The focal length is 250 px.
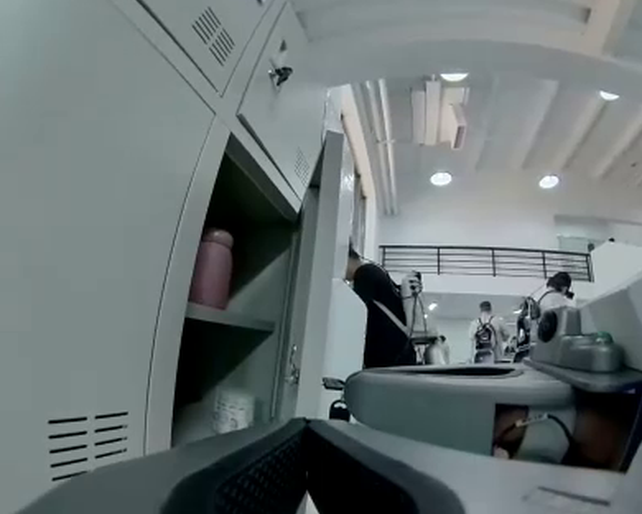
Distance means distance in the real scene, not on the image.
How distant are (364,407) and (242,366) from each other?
15.52 inches

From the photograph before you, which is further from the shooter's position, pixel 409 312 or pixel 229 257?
pixel 409 312

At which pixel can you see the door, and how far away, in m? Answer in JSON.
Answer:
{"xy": [316, 297], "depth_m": 0.229}

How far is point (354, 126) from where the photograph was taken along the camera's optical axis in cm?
428.6

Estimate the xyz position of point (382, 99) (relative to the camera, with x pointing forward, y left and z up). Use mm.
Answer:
(4052, -1068, 2752)

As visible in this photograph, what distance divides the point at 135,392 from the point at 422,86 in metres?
5.194

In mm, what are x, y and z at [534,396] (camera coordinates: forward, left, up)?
(65, -78, -46)

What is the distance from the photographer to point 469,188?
232.02 inches

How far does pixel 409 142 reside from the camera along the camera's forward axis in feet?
16.522

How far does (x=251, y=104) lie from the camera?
335 mm

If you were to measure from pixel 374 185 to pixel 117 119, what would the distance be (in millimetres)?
6043

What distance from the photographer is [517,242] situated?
16.385ft

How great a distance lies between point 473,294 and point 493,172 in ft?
9.718

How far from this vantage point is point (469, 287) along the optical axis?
5454mm

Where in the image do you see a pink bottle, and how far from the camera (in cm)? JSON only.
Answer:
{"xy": [213, 267], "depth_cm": 38.1}

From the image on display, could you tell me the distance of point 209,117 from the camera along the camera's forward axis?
262 mm

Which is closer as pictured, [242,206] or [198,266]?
[198,266]

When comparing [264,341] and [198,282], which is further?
[264,341]

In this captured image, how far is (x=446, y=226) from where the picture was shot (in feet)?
19.557
